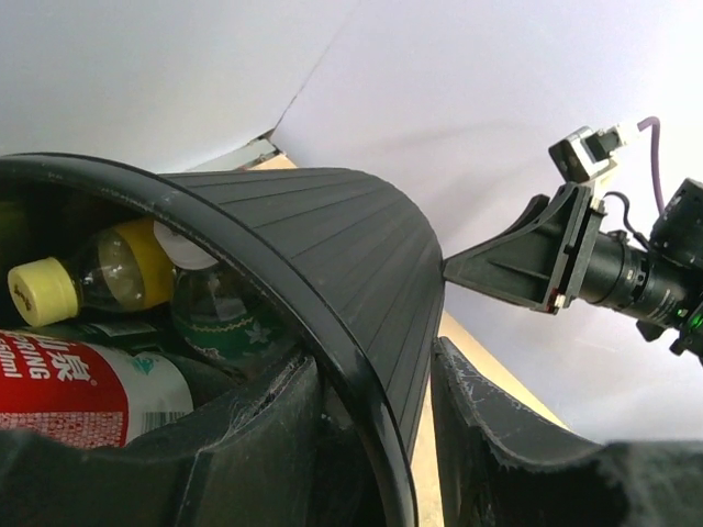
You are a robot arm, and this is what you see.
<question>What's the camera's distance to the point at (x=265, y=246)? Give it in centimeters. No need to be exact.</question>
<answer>~13 centimetres.</answer>
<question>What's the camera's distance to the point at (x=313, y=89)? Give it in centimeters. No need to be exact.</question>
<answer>~63 centimetres.</answer>
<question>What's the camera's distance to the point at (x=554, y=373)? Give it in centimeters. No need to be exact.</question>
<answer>~67 centimetres.</answer>
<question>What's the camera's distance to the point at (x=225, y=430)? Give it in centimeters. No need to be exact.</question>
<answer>~8 centimetres.</answer>
